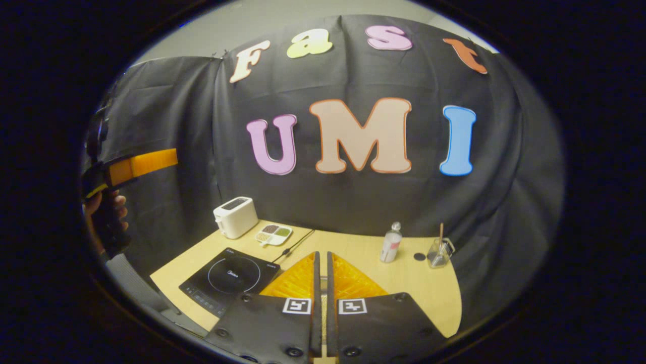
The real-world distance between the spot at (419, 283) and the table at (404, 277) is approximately 6.6 cm.
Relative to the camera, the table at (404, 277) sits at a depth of 43.5 cm.
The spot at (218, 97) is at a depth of 69.3 cm.
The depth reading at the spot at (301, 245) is 67.9 cm.
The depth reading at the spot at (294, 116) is 58.2 cm.
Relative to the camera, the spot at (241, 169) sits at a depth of 79.1 cm.
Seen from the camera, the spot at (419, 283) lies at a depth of 38.9 cm.
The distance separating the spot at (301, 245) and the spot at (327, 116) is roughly 62.0 cm.
